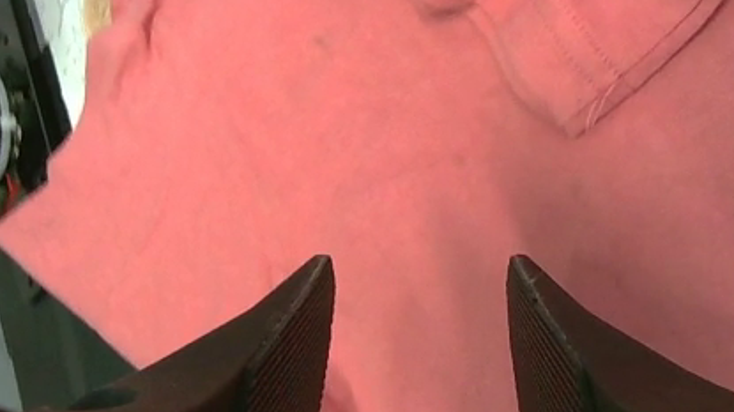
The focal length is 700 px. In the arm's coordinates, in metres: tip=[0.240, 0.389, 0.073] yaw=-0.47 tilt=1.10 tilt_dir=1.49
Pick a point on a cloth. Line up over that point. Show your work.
Cloth: at (630, 18)
Going straight down, the gripper lands at: (539, 266)
Gap right in the image ≈ 0.031 m
Gap up in the image ≈ 0.062 m
Image right, in the arm's axes = (cos(yaw), sin(yaw)) = (cos(-0.47), sin(-0.47)) = (0.892, -0.453)
Image up, in the arm's axes = (-sin(yaw), cos(yaw)) = (0.453, 0.892)
Move = gap right * image right + gap up * image up = 0.031 * (0.892, -0.453) + 0.062 * (0.453, 0.892) = (0.056, 0.041) m
Target = tip + move = (0.240, 0.389) + (0.056, 0.041) = (0.296, 0.430) m
Distance to move = sqrt(0.056^2 + 0.041^2) = 0.069 m
Lined up before the move (within 0.02 m)? 0.069 >= 0.02, so no
